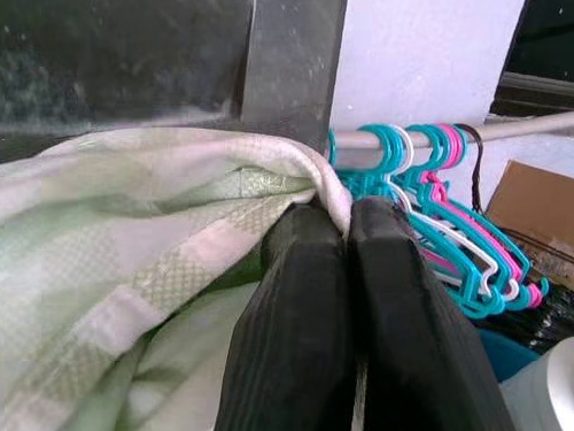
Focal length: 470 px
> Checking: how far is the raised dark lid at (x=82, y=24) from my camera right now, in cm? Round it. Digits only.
23
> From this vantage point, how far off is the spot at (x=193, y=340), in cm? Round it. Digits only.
9
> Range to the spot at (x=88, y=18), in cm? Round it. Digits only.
23
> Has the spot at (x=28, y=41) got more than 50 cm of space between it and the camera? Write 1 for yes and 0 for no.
0
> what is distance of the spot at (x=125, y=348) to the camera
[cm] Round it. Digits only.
8
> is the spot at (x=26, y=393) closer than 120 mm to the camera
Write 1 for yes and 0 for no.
1
